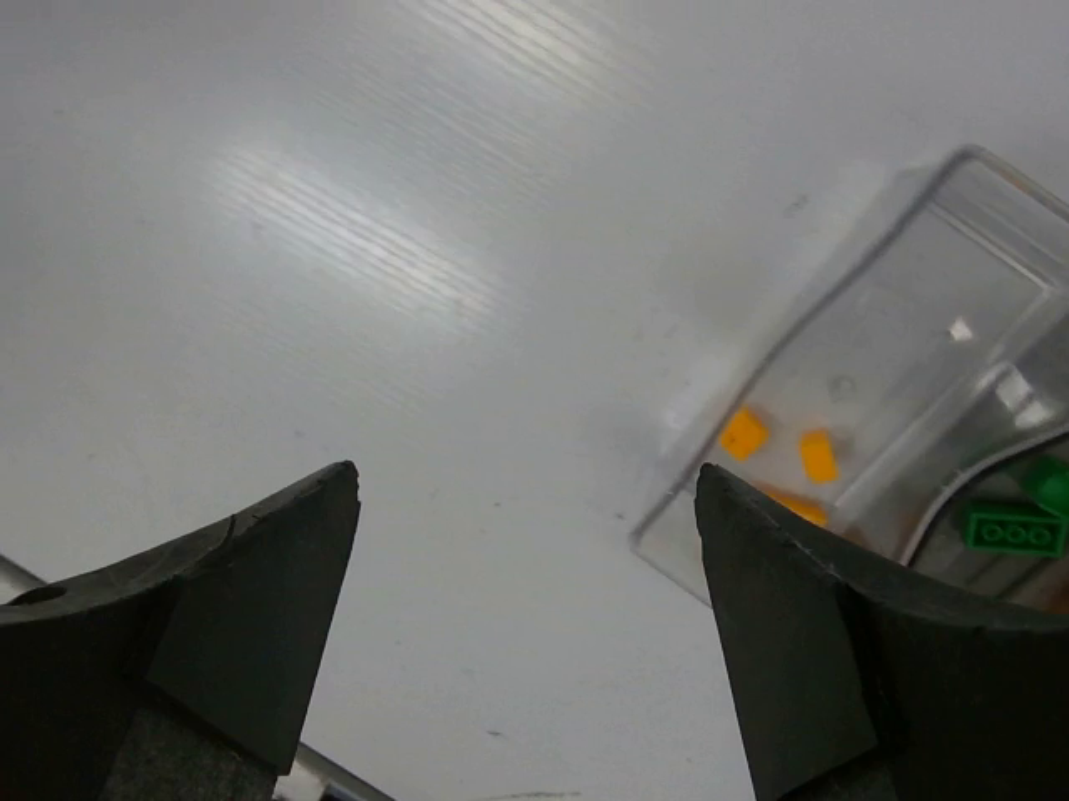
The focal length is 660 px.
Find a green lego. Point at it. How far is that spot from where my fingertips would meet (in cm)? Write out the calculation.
Where the fingertips would meet: pixel (524, 479), depth ≈ 14.9 cm
Green lego: pixel (1023, 529), depth ≈ 24.9 cm
Ahead = object depth - fingertip depth = 24.9 - 14.9 = 10.0 cm
Right of the fingertips ≈ 18.8 cm
Down from the fingertips ≈ 3.3 cm
Total distance = √(ahead² + right² + down²) = √(10.0² + 18.8² + 3.3²) = 21.5 cm
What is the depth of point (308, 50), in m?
0.266
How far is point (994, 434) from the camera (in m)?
0.252
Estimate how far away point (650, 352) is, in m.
0.273
